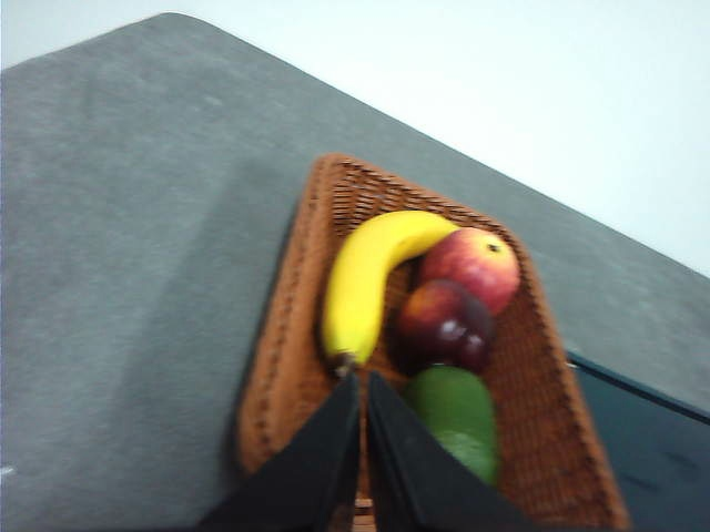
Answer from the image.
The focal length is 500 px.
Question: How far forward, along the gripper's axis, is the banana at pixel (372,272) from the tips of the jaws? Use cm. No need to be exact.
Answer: 19

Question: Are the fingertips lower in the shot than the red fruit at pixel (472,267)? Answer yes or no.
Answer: Yes

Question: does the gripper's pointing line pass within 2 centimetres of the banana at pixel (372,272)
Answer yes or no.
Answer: No

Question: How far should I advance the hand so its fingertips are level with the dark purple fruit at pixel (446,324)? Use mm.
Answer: 165

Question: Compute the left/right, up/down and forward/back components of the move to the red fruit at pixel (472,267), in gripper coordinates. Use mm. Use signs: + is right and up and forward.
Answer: [74, -51, 219]

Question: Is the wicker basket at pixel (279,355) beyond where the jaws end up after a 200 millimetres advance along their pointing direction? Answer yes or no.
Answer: No

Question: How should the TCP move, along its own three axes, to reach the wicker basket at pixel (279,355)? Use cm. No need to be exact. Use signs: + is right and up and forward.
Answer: [-4, -5, 9]

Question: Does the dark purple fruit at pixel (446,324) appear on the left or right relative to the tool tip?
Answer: right

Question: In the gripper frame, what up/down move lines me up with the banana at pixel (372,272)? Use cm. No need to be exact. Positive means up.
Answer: -4

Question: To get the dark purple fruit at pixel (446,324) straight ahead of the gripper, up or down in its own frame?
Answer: down

